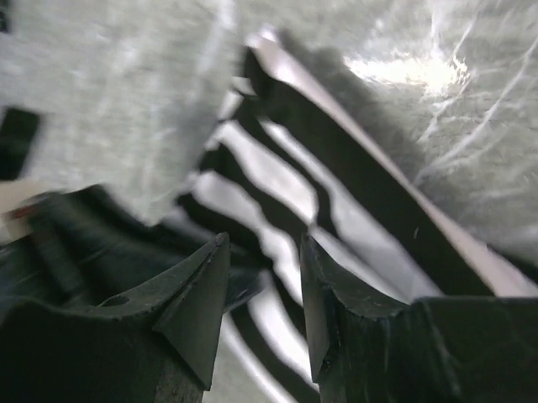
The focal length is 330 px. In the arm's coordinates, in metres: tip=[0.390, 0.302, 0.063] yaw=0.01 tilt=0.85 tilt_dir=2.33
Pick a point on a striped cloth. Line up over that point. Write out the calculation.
Striped cloth: at (288, 168)
Going straight down, the gripper lands at: (309, 218)
Offset right in the image ≈ -0.013 m
Offset up in the image ≈ 0.026 m
Image right, in the arm's axes = (cos(yaw), sin(yaw)) = (cos(0.01), sin(0.01)) = (1.000, 0.010)
Image up, in the arm's axes = (-sin(yaw), cos(yaw)) = (-0.010, 1.000)
Move = offset right * image right + offset up * image up = -0.013 * (1.000, 0.010) + 0.026 * (-0.010, 1.000) = (-0.013, 0.026) m
Goal = tip + move = (0.390, 0.302) + (-0.013, 0.026) = (0.377, 0.328) m
Length of the move = sqrt((-0.013)^2 + 0.026^2) = 0.029 m
Lined up already (within 0.02 m)? 0.029 >= 0.02, so no
